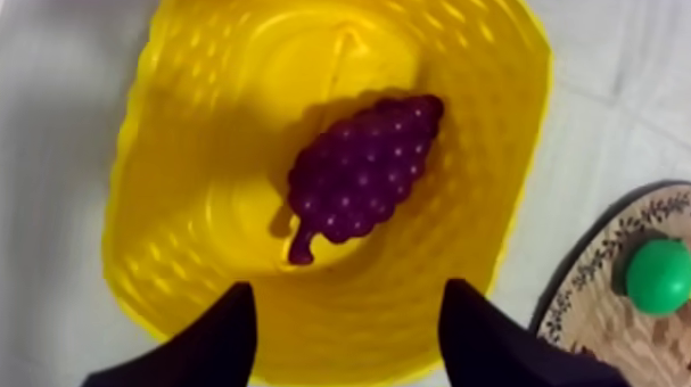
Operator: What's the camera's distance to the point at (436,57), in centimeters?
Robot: 28.4
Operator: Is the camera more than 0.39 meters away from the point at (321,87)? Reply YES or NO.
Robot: NO
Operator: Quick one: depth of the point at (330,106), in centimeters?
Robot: 29.6
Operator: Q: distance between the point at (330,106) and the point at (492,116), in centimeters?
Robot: 11.1
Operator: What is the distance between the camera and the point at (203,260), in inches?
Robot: 10.9
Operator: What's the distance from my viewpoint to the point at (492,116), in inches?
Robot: 9.3
